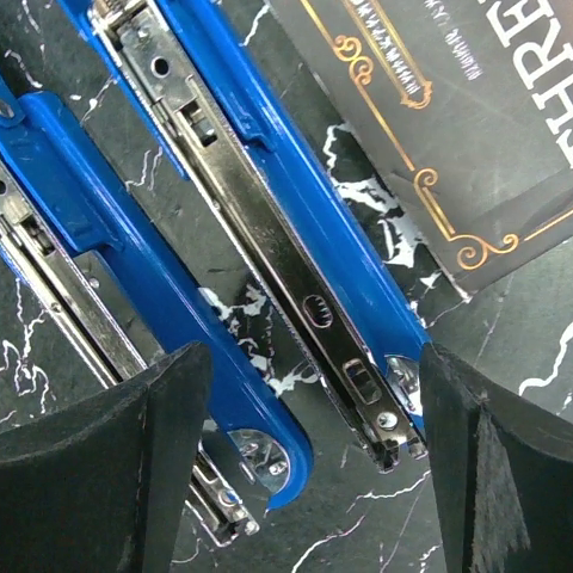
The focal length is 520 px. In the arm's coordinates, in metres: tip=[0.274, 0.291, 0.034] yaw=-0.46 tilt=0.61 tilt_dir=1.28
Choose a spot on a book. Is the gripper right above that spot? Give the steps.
Book: at (529, 108)
Where the gripper would land: (311, 353)
Error right in the picture ≈ 0.057 m
Error up in the picture ≈ 0.066 m
Picture right, in the arm's axes = (cos(yaw), sin(yaw)) = (cos(-0.46), sin(-0.46)) = (0.896, -0.444)
Picture up, in the arm's axes = (-sin(yaw), cos(yaw)) = (0.444, 0.896)
Move = error right × picture right + error up × picture up = 0.057 × (0.896, -0.444) + 0.066 × (0.444, 0.896) = (0.080, 0.034) m
Target = tip + move = (0.274, 0.291) + (0.080, 0.034) = (0.354, 0.325) m
Distance to move = √(0.080² + 0.034²) = 0.087 m
Lined up (within 0.02 m)? 0.087 ≥ 0.02, so no
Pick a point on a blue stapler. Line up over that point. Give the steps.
Blue stapler: at (8, 149)
Where the gripper would land: (311, 353)
Error right in the picture ≈ -0.077 m
Error up in the picture ≈ 0.057 m
Picture right, in the arm's axes = (cos(yaw), sin(yaw)) = (cos(-0.46), sin(-0.46)) = (0.896, -0.444)
Picture up, in the arm's axes = (-sin(yaw), cos(yaw)) = (0.444, 0.896)
Move = error right × picture right + error up × picture up = -0.077 × (0.896, -0.444) + 0.057 × (0.444, 0.896) = (-0.044, 0.085) m
Target = tip + move = (0.274, 0.291) + (-0.044, 0.085) = (0.230, 0.376) m
Distance to move = √((-0.044)² + 0.085²) = 0.096 m
Already lined up (within 0.02 m)? 0.096 ≥ 0.02, so no
